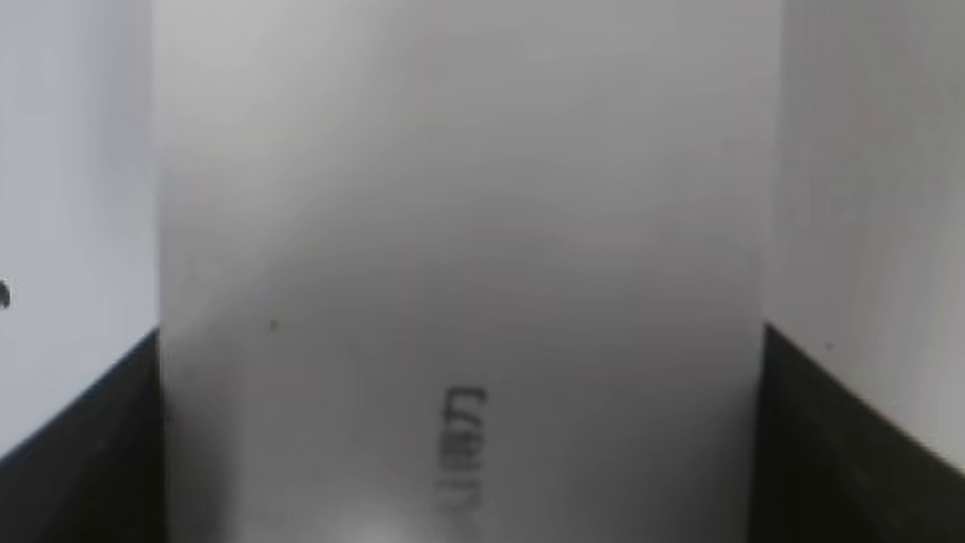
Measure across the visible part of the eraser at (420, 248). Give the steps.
Physical size ~ 6.0 cm
Opposite edges: (160, 248), (760, 248)
Apparent size = 760 - 160 = 600 px
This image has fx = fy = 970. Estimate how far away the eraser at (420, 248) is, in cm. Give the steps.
Depth = focal length * physical size / apparent size = 970 * 6.0 / 600 = 9.7 cm
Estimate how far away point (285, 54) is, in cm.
9.4
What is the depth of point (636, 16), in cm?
9.4
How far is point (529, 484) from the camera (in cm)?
10.0
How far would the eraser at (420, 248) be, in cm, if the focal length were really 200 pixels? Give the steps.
Depth = focal length * physical size / apparent size = 200 * 6.0 / 600 = 2.0 cm
